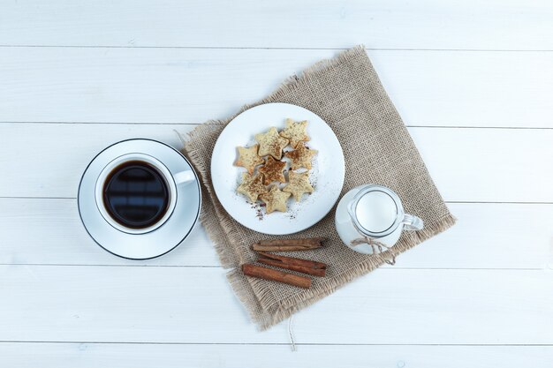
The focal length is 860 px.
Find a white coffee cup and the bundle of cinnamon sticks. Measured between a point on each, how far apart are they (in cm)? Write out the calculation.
White coffee cup: at (160, 170), depth ≈ 100.9 cm
Bundle of cinnamon sticks: at (286, 261), depth ≈ 107.5 cm
Offset in the image plane ≈ 18.6 cm
Depth offset = 107.5 − 100.9 = 6.6 cm
Distance = √(offset in the image plane² + depth offset²) = √(18.6² + 6.6²) = 19.7 cm
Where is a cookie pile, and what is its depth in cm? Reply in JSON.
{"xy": [276, 166], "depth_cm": 106.3}
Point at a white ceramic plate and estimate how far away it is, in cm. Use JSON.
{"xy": [319, 172], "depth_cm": 106.8}
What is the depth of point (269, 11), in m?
1.12
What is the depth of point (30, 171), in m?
1.11
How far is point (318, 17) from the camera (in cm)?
112.6
